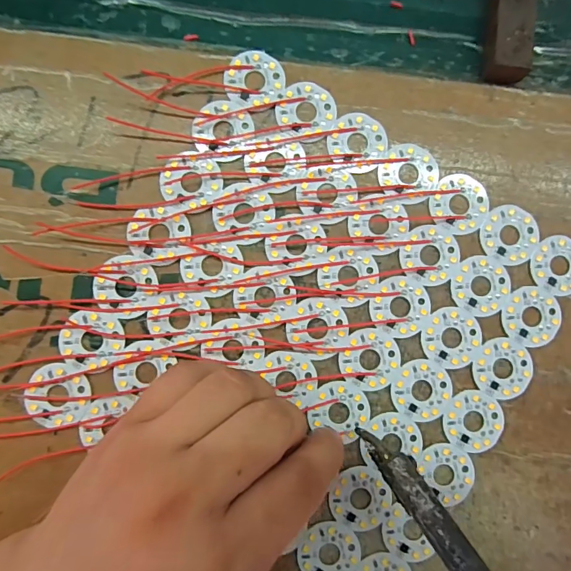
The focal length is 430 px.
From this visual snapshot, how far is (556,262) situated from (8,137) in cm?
28.6

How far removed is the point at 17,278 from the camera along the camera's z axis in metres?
0.219

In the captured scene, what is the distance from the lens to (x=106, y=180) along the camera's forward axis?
8.67 inches

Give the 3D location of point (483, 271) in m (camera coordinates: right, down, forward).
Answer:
(0.102, -0.007, 0.217)

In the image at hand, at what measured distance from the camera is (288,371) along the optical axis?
0.215m

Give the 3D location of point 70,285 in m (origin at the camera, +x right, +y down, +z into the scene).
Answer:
(-0.106, 0.000, 0.219)

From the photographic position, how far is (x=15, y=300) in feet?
0.713

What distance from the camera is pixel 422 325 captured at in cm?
21.5

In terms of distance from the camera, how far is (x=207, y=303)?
0.217m

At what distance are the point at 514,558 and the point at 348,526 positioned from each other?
0.088m

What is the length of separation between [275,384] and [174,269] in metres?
0.076

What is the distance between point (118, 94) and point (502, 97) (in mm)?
198

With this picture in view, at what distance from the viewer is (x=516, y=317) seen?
215mm

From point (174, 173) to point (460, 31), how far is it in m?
0.171

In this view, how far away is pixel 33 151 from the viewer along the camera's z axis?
0.724 feet

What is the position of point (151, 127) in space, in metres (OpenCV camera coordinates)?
(-0.068, -0.081, 0.222)

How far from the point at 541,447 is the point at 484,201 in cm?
13.0

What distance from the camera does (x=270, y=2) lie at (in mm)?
227
